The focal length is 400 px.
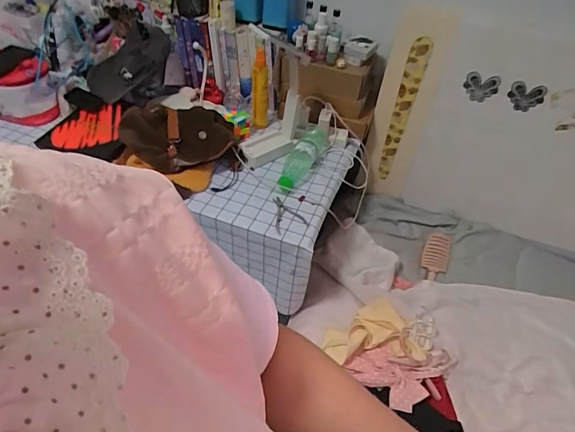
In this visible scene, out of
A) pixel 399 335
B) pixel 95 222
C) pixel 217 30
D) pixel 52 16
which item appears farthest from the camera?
pixel 52 16

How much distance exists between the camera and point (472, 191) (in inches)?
47.12

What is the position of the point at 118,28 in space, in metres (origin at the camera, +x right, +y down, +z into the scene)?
(-0.499, -0.552, 1.181)

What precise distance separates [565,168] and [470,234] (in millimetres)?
290

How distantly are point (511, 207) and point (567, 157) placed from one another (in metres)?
0.200

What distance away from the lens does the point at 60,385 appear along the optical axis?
152 millimetres

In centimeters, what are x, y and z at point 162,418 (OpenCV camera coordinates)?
(-5.9, 9.5, 18.8)

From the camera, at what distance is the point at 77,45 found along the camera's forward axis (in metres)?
1.165

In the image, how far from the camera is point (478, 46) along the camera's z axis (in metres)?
0.921

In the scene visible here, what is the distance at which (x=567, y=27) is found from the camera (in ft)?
2.782

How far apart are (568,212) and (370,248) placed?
57.2 centimetres

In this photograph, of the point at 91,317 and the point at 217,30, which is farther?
the point at 217,30

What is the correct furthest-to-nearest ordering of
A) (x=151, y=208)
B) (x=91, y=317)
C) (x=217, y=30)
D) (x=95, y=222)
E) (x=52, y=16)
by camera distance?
(x=52, y=16) → (x=217, y=30) → (x=151, y=208) → (x=95, y=222) → (x=91, y=317)

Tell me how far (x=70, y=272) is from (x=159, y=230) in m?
0.062

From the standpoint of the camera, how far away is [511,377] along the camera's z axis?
0.917 m

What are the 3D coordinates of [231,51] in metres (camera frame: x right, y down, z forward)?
(-0.147, -0.436, 1.059)

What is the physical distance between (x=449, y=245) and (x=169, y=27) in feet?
3.243

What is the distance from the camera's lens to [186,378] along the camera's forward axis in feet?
0.665

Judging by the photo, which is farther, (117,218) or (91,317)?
(117,218)

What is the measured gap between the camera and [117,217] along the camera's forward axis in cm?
20.4

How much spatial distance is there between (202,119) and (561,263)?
1037mm

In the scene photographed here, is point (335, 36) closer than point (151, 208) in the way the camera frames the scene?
No

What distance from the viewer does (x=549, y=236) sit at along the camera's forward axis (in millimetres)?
1174
